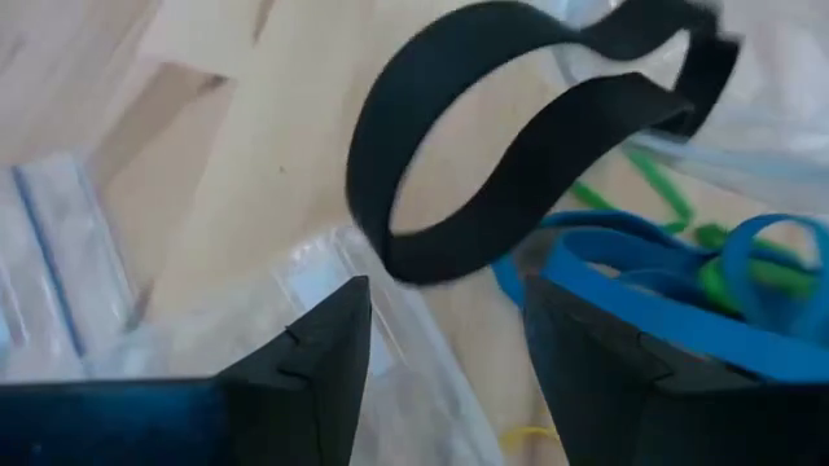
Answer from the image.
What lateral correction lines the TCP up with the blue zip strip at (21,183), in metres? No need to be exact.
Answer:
0.15 left
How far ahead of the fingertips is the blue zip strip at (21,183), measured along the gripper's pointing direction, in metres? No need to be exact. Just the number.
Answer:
0.05
